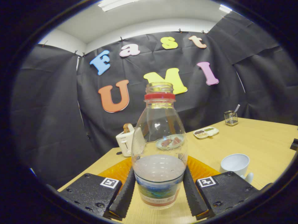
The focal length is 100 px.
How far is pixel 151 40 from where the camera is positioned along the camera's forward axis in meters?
0.89

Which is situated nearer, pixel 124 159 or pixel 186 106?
pixel 124 159

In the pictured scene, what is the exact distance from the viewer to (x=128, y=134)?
567mm

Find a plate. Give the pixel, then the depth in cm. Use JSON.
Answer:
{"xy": [169, 142], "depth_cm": 8.1}

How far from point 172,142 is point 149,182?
5.4 cm

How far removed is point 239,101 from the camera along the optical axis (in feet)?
2.41

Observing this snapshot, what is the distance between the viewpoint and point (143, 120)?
9.6 cm

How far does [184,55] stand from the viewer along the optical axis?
84.2 centimetres

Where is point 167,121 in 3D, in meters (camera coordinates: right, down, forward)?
(0.016, 0.010, 0.088)

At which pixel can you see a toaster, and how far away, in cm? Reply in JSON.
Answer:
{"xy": [125, 141], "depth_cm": 55.2}

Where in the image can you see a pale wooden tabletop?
[254, 140]

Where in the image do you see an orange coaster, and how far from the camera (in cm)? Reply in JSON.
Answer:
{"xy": [201, 169], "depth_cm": 7.8}

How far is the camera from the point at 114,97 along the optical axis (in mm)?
885

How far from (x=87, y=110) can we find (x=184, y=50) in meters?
1.24

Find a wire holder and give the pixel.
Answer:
[231, 118]

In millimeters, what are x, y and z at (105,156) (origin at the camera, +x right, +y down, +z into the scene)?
(-339, 376, 635)

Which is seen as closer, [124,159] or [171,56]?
[124,159]

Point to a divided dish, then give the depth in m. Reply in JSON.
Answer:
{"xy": [205, 132], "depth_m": 0.593}

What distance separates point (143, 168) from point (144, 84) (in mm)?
865

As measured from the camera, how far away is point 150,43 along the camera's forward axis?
887 mm

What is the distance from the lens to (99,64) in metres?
0.92

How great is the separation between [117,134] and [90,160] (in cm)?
44.5

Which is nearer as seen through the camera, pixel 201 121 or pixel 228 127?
pixel 228 127
